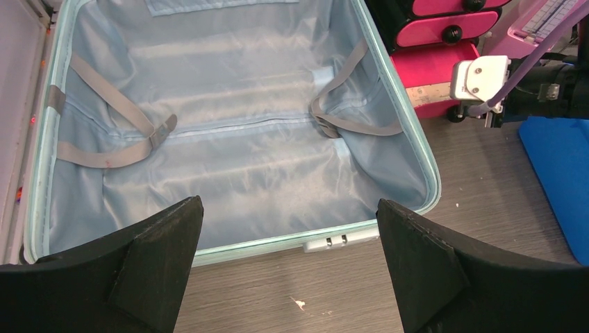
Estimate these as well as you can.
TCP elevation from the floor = 271 mm
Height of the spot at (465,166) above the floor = 0 mm
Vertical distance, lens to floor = 414 mm
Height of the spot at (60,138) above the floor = 101 mm
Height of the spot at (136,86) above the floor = 21 mm
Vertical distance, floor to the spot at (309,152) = 28 mm
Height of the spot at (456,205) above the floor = 0 mm
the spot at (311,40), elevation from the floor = 19 mm
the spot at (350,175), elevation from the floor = 27 mm
